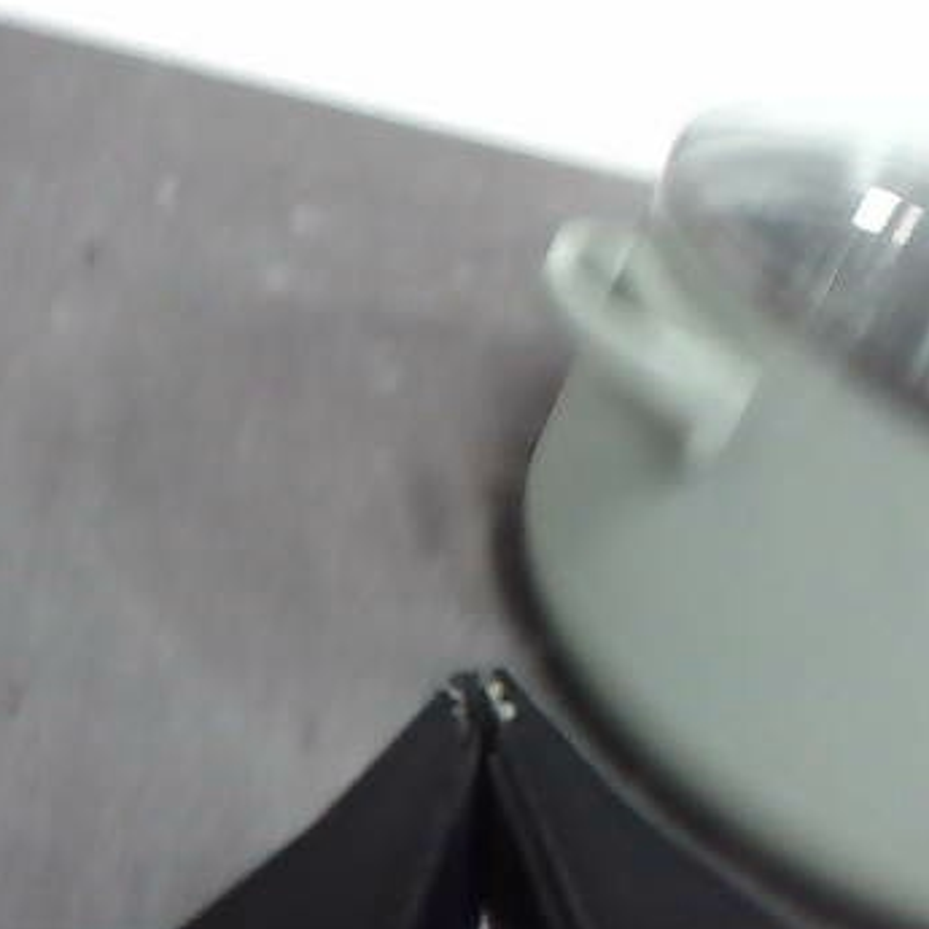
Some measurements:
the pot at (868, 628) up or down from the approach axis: down
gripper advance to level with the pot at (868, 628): 13 cm
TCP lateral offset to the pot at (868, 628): right: 9 cm
